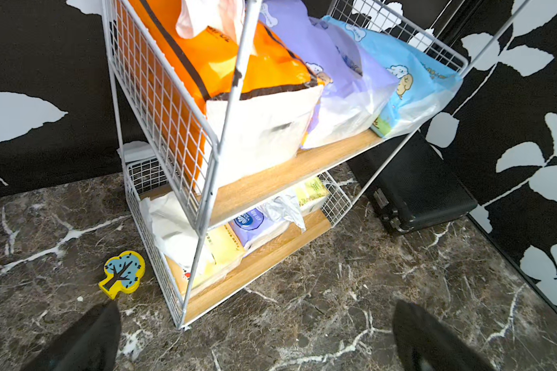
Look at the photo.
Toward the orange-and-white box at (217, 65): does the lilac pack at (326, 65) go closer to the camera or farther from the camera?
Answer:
Closer
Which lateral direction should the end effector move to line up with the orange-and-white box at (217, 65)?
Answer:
Left
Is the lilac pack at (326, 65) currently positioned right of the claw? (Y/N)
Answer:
Y
